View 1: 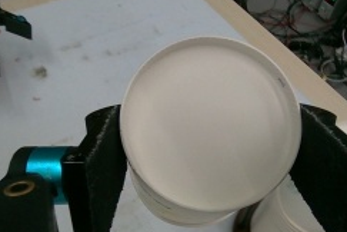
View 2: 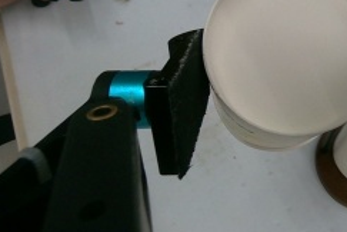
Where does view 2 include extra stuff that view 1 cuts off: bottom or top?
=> bottom
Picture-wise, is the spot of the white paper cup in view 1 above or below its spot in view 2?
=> below
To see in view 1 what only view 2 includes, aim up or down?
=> down
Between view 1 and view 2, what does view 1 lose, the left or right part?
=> left
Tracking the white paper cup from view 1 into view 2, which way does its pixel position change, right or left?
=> right
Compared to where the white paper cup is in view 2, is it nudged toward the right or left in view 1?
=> left
